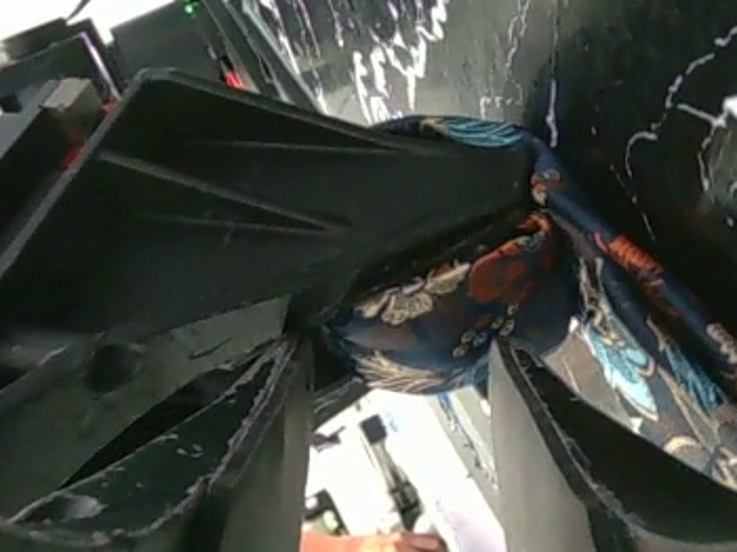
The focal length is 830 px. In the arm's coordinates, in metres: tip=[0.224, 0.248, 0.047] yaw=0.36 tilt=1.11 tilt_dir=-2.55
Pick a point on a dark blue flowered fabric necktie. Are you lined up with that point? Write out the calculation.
Dark blue flowered fabric necktie: pixel (563, 274)
Going straight down, the gripper lands at: (400, 348)
Error right in the image ~ 0.002 m
Error up in the image ~ 0.002 m
Image right, in the arm's axes = (cos(yaw), sin(yaw)) = (cos(0.36), sin(0.36)) = (0.936, 0.352)
Image up, in the arm's axes = (-sin(yaw), cos(yaw)) = (-0.352, 0.936)
Move = error right * image right + error up * image up = 0.002 * (0.936, 0.352) + 0.002 * (-0.352, 0.936) = (0.001, 0.003) m
New position = tip + move = (0.224, 0.248) + (0.001, 0.003) = (0.225, 0.251) m
Length of the move = sqrt(0.001**2 + 0.003**2) = 0.003 m
Lined up (within 0.02 m)? 0.003 < 0.02, so yes
